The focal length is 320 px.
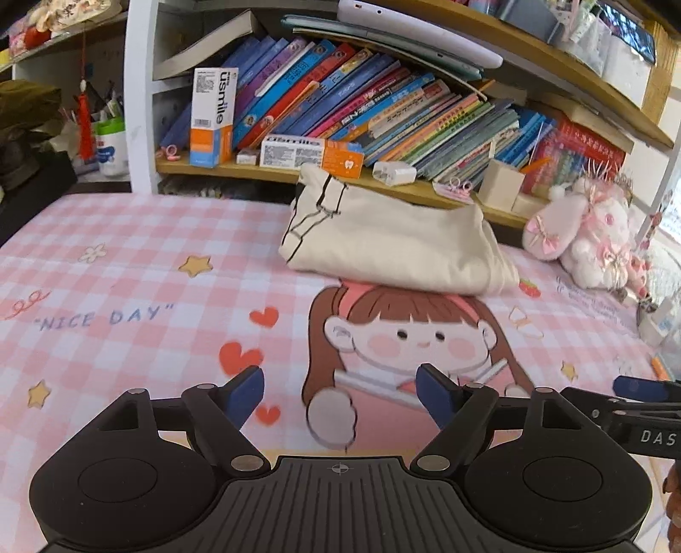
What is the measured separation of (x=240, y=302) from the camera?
0.866 feet

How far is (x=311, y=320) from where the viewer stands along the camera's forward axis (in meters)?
0.263

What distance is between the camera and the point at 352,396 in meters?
0.213

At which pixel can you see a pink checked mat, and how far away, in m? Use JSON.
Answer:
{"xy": [128, 264], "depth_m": 0.275}

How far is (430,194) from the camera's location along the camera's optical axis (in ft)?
1.443

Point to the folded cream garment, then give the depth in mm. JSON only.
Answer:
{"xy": [396, 247], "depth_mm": 300}

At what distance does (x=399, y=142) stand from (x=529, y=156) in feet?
0.748

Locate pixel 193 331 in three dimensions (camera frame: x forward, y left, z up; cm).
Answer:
(23.1, 11.6, -3.0)

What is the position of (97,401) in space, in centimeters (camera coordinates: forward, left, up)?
(16.3, 17.0, -7.6)

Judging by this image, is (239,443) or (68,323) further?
(68,323)

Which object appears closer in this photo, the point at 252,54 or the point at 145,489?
the point at 145,489

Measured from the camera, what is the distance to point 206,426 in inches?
2.75

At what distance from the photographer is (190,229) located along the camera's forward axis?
0.337 m

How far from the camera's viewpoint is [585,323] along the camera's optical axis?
32.9 cm

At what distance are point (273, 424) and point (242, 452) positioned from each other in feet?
0.447

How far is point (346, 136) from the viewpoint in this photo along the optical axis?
17.32 inches

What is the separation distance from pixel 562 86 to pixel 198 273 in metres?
0.634

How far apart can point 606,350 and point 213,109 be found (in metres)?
0.589

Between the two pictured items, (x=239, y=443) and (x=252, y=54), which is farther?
(x=252, y=54)

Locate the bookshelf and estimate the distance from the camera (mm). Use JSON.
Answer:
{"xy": [264, 170], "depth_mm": 404}
